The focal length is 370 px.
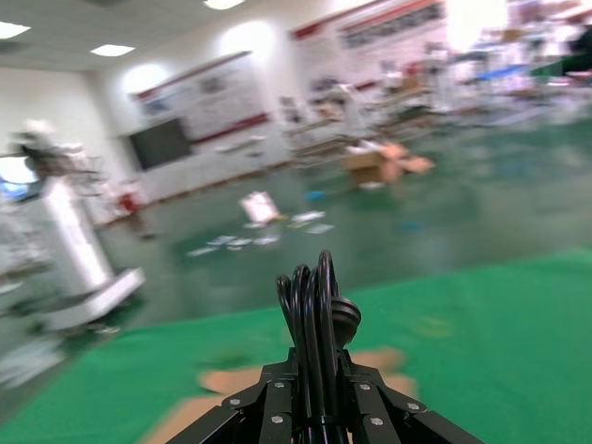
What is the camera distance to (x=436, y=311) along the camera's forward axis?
580 mm

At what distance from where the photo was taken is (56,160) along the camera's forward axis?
9.149ft

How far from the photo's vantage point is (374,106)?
6346 millimetres

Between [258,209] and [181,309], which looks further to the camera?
[258,209]

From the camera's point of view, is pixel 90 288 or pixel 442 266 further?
pixel 90 288

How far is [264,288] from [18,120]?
625.2 cm

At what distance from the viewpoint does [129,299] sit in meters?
3.226

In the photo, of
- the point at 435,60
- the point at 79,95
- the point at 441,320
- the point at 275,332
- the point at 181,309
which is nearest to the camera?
the point at 441,320

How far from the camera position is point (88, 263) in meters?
2.834

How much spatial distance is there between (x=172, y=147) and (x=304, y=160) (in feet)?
9.163

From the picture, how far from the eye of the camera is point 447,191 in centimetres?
362.7

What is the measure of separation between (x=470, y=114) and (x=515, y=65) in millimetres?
964

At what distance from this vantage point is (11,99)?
627.2 cm

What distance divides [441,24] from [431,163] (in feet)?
9.639

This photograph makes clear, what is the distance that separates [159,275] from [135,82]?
519.7cm

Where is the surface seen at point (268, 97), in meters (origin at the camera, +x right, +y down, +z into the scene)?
(-0.514, -2.356, 6.952)

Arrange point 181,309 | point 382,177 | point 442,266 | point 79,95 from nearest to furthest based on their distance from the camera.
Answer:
point 442,266
point 181,309
point 382,177
point 79,95

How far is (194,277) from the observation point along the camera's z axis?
3.295m

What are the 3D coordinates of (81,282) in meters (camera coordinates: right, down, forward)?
(-1.638, 0.458, 2.788)

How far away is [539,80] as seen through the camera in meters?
5.415

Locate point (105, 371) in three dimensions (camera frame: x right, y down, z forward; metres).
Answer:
(-0.376, 0.294, 0.719)

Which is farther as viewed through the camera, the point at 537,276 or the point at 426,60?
the point at 426,60

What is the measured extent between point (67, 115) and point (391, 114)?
6.067 meters
